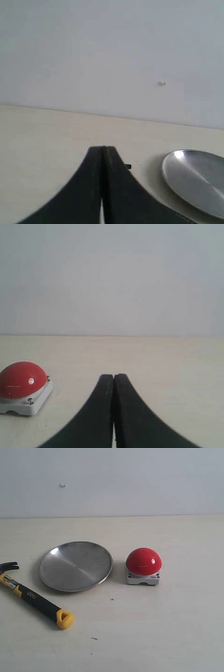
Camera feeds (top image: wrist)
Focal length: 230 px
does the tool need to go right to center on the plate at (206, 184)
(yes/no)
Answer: yes
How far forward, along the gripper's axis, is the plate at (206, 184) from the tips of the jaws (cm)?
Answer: 27.2 cm or so.
